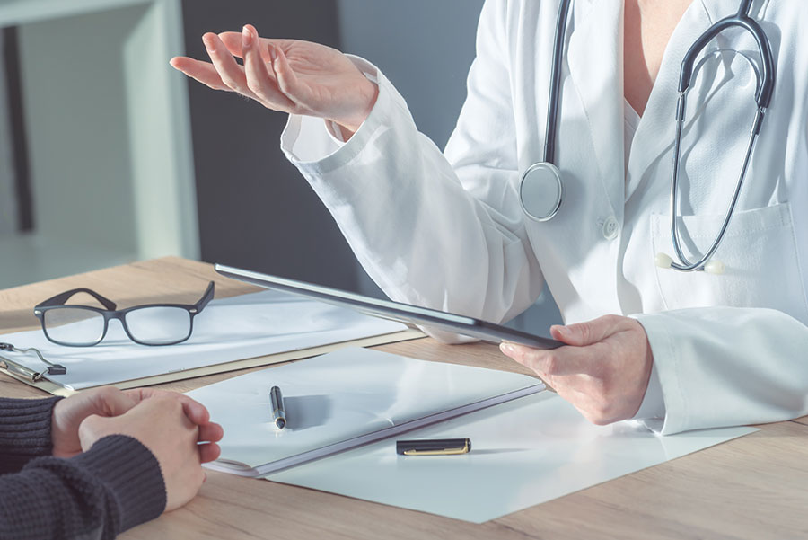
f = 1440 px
distance from the digital tablet at (x=393, y=310) to the lab coat cuff at (x=324, y=144) is roughly 340 millimeters
A gripper closing on the pen clip at (x=440, y=451) needs an opening of about 4 millimeters.
Measured end to end, the pen clip at (x=440, y=451) is approximately 47 millimeters.
Based on the photo, the length of the eyeglasses at (x=129, y=317) is estimated at 157 millimeters.
The length of the digital tablet at (x=393, y=310) is about 235 millimeters.
